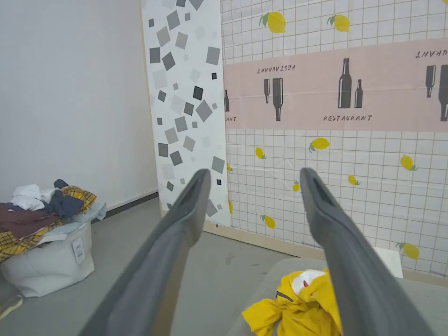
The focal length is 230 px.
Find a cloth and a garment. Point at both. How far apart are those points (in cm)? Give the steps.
Cloth: at (21, 222), depth ≈ 78.5 cm
Garment: at (305, 308), depth ≈ 34.1 cm
Gap in the image plane ≈ 90.5 cm
Depth gap = 78.5 − 34.1 = 44.4 cm
Total distance = √(gap in the image plane² + depth gap²) = √(90.5² + 44.4²) = 100.8 cm
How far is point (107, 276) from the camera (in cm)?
100.4
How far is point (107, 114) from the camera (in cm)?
150.2
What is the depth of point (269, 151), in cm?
104.6
